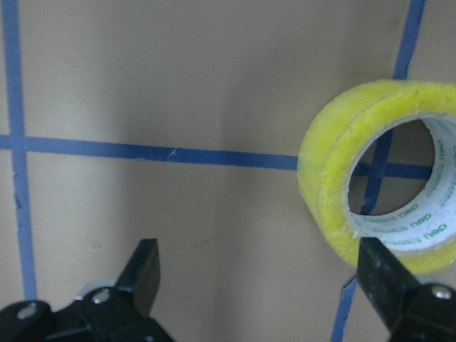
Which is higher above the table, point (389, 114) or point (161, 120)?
point (389, 114)
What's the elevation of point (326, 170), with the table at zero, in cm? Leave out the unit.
5.2
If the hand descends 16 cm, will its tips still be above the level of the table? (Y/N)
N
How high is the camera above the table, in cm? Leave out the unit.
21.6
